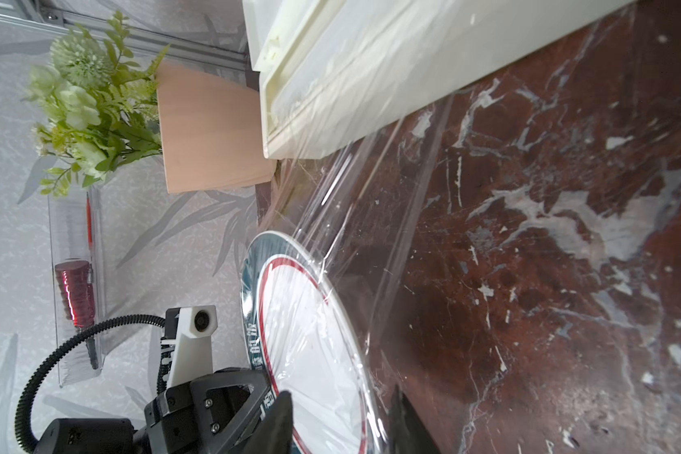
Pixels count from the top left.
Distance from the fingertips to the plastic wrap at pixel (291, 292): 4.3 in.
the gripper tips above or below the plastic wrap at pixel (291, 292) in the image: Below.
